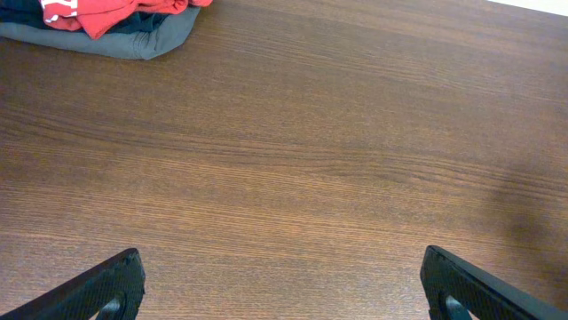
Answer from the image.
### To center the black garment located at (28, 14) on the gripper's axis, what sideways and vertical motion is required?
Left 30.3 centimeters, up 7.8 centimeters.

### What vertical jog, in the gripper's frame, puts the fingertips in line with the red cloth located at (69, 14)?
Up 7.8 centimeters.

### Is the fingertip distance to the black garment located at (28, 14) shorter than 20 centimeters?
No.

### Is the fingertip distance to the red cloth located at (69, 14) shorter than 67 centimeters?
Yes.

